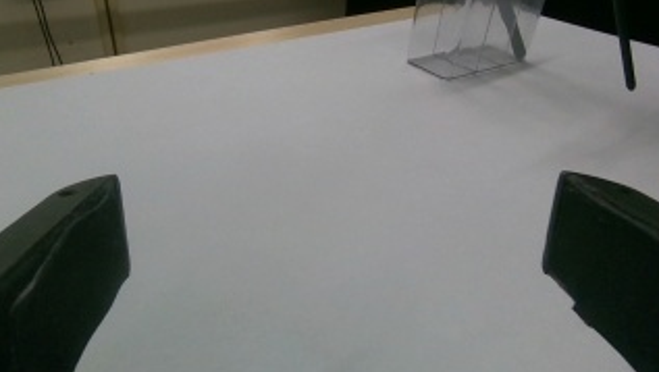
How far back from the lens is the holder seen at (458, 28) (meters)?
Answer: 0.411m.
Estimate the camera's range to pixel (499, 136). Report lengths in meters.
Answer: 0.358m.
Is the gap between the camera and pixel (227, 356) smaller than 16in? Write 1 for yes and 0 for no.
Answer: 1
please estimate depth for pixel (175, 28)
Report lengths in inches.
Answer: 59.0in.
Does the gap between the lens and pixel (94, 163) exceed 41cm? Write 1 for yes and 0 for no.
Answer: 0
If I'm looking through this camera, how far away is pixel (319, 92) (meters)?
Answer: 0.397m.
